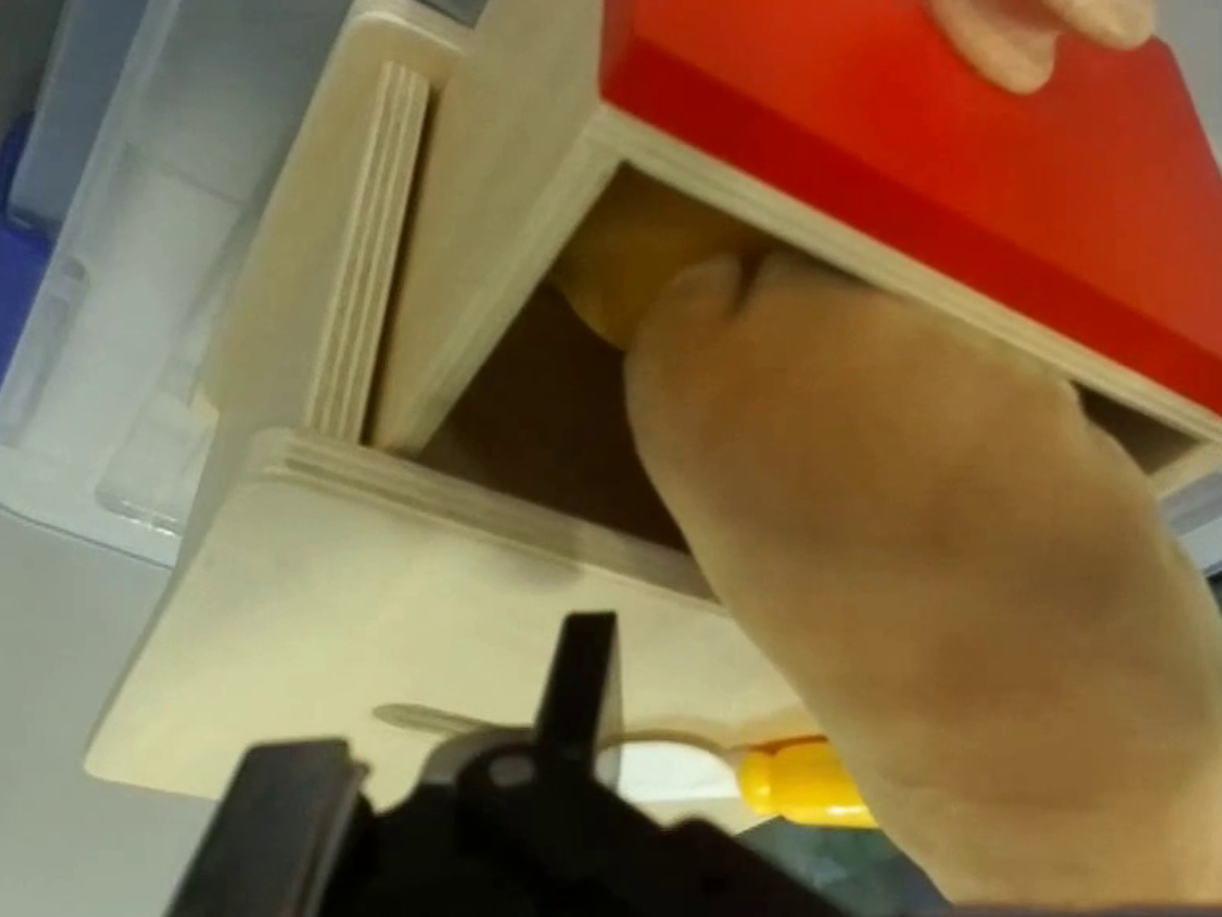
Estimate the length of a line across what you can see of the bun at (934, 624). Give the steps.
True span ≈ 5.6 cm
Edges: (809, 714), (1144, 477)
Span in pixels = √((1144 - 809)² + (714 - 477)²) = 410 px
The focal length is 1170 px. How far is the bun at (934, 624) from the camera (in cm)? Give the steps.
Depth = focal length × true span / span in pixels = 1170 × 5.6 / 410 = 16.0 cm
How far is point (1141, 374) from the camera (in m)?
0.159
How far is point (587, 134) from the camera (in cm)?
12.8
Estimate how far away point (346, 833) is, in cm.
10.4
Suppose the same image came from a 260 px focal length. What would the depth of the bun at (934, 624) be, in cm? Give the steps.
Depth = focal length × true span / span in pixels = 260 × 5.6 / 410 = 3.6 cm
